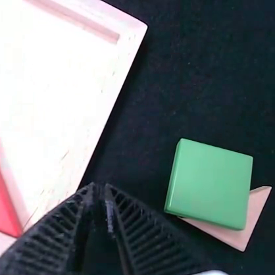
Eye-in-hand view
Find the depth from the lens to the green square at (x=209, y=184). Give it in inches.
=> About 5.2 in
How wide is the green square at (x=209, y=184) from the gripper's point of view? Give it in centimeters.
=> About 3.6 cm
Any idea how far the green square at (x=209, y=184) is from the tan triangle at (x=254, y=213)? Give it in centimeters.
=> About 3.0 cm
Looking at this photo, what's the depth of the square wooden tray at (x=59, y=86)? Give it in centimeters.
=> About 13.9 cm
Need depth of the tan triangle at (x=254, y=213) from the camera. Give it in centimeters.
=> About 14.2 cm
